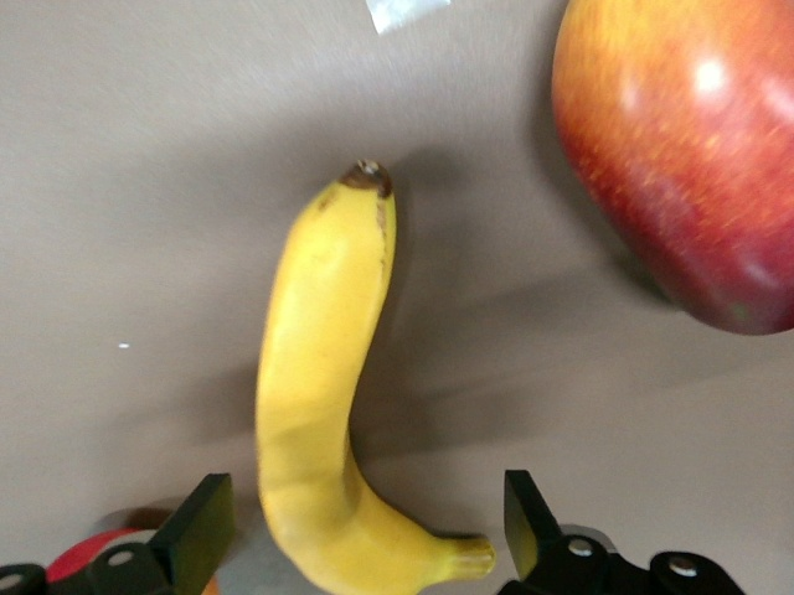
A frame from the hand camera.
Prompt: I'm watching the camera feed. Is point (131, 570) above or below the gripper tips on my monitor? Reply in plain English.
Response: Point (131, 570) appears below the gripper tips in the photo.

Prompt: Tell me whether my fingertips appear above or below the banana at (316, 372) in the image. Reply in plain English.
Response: The fingertips appear below the banana at (316, 372) in the image.

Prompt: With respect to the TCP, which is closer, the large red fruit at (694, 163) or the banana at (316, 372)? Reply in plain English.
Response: It would be the banana.

